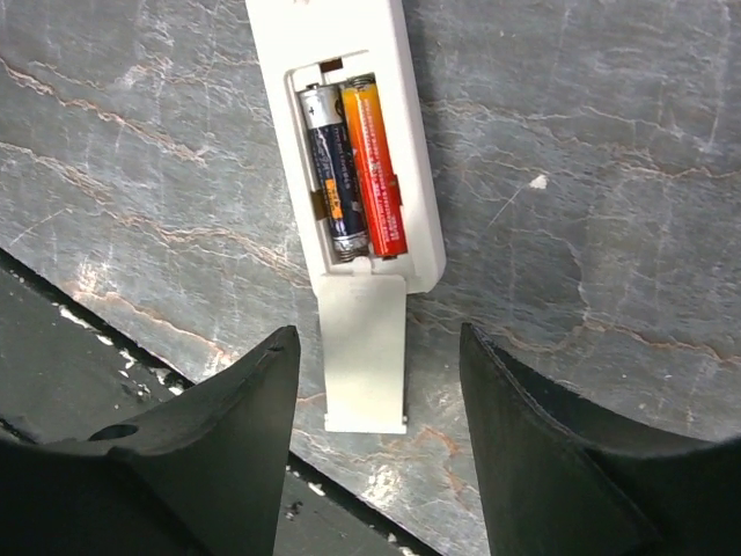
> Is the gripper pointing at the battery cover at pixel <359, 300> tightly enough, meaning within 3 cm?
yes
